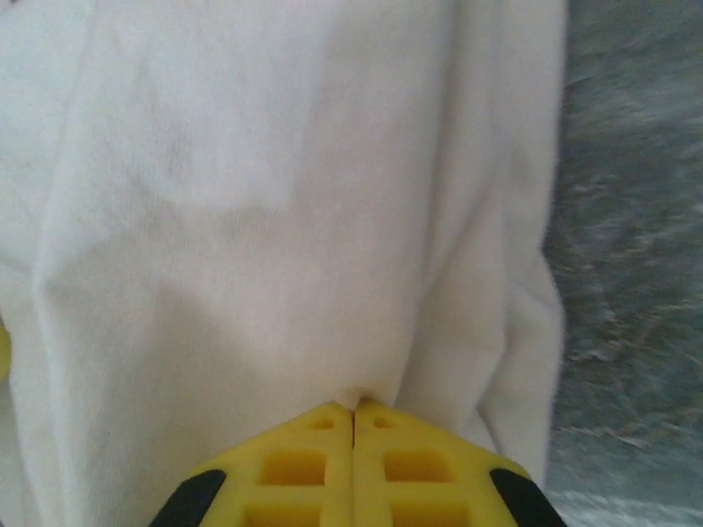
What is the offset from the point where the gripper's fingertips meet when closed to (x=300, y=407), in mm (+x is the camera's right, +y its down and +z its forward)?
(-14, 1, 12)

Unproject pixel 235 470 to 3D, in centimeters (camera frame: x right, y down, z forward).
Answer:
(-1.8, 3.1, 6.3)

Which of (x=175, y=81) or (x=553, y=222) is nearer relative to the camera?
(x=553, y=222)

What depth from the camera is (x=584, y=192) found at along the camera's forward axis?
0.090 m

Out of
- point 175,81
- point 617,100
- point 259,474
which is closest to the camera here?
point 259,474

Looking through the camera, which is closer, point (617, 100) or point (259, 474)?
point (259, 474)

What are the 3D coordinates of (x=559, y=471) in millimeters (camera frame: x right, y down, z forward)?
(48, 50, 101)

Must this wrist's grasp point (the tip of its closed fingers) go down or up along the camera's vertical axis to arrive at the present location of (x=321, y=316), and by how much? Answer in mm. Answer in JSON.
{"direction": "up", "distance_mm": 22}

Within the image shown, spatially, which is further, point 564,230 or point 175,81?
point 175,81

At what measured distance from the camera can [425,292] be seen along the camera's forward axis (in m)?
0.099

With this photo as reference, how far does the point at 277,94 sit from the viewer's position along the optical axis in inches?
4.22

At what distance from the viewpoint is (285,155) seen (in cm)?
10.6

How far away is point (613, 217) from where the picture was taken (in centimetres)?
8.8

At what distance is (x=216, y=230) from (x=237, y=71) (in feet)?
0.136

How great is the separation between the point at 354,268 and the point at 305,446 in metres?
0.041

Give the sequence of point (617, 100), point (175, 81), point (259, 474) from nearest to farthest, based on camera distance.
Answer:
point (259, 474), point (617, 100), point (175, 81)

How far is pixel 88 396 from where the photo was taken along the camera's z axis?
0.118 metres

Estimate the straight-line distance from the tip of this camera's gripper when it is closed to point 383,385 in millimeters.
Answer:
10

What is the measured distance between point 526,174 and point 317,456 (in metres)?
0.071

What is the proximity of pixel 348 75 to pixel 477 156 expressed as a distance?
0.113 feet

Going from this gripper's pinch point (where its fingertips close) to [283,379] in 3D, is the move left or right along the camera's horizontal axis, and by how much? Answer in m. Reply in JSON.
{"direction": "left", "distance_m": 0.018}

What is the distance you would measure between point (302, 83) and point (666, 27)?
0.246ft

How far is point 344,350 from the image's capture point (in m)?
0.100

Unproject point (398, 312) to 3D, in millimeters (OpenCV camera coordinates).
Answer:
(9, 12, 95)

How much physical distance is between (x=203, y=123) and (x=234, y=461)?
87 millimetres

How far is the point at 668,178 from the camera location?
0.083m

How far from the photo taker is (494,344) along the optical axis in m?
0.095
